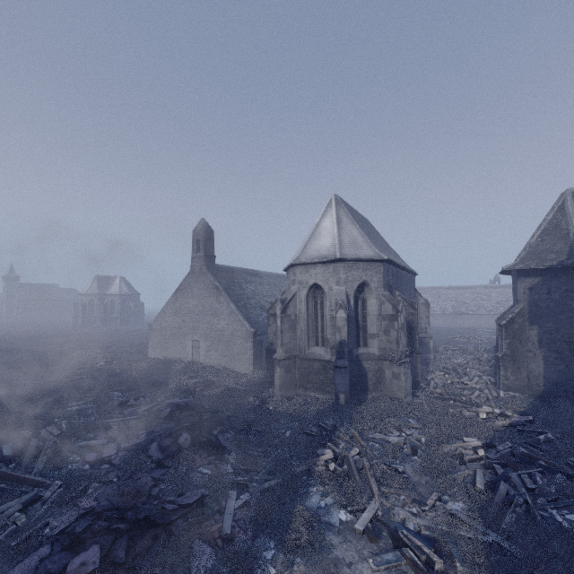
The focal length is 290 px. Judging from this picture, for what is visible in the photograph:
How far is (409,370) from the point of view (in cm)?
1466

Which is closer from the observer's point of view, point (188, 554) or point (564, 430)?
point (188, 554)

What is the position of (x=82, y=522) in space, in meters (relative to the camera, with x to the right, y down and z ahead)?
(-4.56, 5.26, 6.41)

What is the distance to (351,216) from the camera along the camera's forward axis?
17531mm

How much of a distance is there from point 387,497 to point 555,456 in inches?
254

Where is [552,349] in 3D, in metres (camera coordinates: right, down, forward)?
(13.89, 3.26, 14.99)

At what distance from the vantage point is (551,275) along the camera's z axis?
595 inches

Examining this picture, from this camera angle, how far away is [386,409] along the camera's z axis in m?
13.5

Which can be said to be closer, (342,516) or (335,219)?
(342,516)

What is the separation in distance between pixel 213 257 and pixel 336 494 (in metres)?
22.2

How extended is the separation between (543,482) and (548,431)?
13.2 feet

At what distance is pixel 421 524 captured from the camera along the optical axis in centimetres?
662

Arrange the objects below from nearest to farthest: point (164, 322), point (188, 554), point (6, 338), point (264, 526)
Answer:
point (188, 554) < point (264, 526) < point (164, 322) < point (6, 338)

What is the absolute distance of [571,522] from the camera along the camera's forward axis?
6707 mm

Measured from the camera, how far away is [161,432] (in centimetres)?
1067

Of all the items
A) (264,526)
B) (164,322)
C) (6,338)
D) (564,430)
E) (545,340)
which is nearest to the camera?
(264,526)

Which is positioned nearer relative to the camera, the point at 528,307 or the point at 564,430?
the point at 564,430

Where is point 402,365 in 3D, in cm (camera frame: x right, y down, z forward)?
(579, 395, 1443)

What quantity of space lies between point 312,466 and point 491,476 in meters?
5.12

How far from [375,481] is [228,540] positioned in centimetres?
417

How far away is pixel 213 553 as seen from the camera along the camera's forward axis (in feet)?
19.6

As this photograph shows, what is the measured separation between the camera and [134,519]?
6102 mm

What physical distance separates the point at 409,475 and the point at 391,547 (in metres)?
2.93
